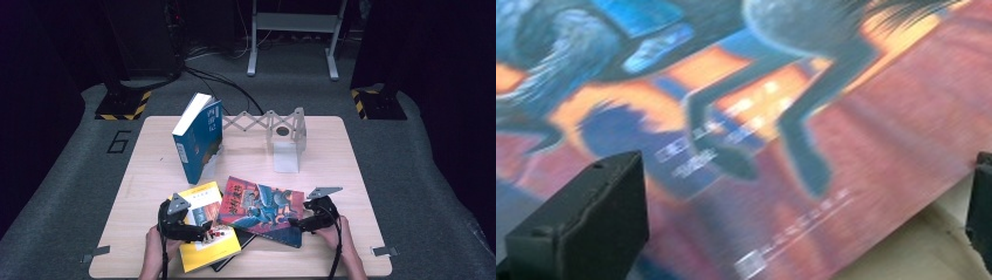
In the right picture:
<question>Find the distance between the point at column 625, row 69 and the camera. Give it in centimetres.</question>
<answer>11.4</answer>
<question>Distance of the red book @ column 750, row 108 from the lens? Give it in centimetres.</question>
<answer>10.4</answer>
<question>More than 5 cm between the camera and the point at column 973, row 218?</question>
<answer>yes</answer>
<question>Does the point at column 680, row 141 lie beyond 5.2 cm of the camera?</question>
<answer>yes</answer>
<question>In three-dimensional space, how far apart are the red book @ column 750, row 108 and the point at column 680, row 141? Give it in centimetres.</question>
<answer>1.9</answer>
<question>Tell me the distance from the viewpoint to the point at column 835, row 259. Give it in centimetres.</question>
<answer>8.6</answer>
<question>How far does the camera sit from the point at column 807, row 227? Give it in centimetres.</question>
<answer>9.0</answer>
